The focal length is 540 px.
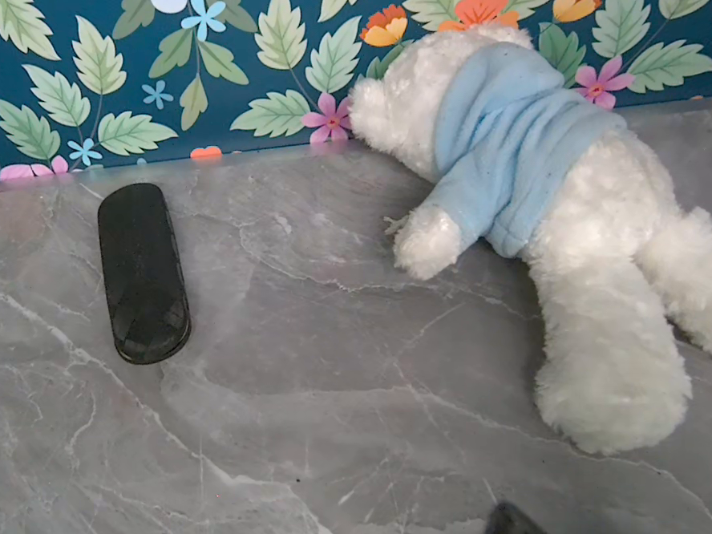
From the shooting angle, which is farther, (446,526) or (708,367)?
(708,367)

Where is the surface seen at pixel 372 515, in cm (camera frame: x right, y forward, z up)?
(0.4, 33.7, -13.6)

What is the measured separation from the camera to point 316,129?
0.518 metres

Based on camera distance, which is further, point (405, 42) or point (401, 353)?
point (405, 42)

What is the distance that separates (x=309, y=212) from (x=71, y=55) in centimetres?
24.6

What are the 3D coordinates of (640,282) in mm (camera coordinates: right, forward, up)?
(158, 362, -6)

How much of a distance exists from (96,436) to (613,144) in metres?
0.375

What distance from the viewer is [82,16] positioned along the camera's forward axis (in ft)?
1.299

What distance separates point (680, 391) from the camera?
0.348m

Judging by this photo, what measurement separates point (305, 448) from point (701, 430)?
0.237 m

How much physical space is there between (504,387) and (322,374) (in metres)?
0.118

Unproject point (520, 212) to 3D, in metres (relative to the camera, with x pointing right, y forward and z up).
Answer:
(0.098, 0.374, 0.034)

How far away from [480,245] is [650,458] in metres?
0.166

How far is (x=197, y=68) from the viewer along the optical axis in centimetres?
44.9

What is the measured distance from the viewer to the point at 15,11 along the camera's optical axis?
0.380m

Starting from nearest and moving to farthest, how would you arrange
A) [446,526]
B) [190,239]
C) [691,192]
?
[446,526] < [190,239] < [691,192]

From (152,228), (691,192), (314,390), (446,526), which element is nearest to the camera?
(446,526)

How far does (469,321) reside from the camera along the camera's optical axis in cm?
41.9

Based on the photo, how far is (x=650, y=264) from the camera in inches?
15.61

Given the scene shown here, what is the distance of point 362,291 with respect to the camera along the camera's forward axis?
43.0cm

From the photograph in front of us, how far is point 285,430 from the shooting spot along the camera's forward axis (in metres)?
0.361

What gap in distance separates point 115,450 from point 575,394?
0.284 m
